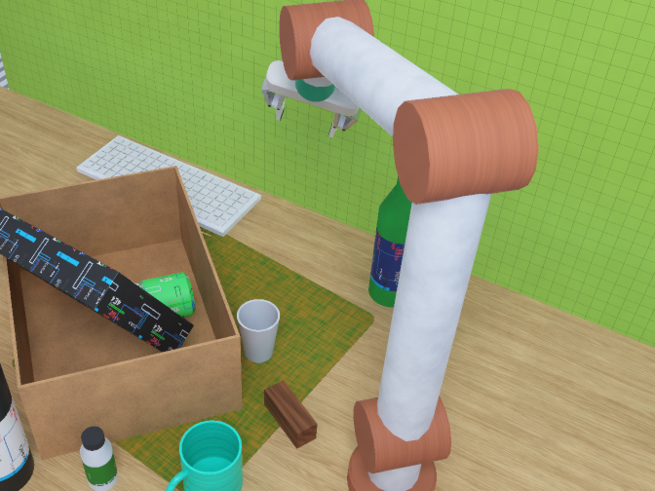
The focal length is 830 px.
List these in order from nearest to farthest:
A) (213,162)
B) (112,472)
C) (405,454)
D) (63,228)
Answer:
(405,454) → (112,472) → (63,228) → (213,162)

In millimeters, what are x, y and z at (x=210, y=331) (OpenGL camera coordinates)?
(-194, -143, -1361)

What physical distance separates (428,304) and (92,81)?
1448 millimetres

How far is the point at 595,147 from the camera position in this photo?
1488 mm

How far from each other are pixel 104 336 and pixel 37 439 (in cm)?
24.0

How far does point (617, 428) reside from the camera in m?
1.276

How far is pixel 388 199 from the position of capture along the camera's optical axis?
1.307m

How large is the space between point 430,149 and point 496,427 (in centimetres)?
67.8

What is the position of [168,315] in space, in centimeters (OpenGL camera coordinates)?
(-23.0, -10.1, -118.7)

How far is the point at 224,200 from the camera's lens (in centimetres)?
158.4

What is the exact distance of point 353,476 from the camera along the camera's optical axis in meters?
1.147

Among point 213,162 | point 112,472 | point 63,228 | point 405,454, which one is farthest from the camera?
point 213,162

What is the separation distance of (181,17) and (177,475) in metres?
1.064

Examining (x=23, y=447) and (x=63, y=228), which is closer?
(x=23, y=447)

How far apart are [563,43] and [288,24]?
0.574m

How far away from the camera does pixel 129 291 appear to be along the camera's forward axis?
1109 millimetres

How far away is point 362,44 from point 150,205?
0.638 meters

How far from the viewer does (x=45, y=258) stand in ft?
3.765

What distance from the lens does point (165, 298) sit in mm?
1322

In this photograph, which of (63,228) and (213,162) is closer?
(63,228)

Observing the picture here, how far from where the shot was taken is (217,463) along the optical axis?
3.880 ft

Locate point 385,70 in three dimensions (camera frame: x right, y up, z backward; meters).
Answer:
(0.060, 0.181, -0.861)
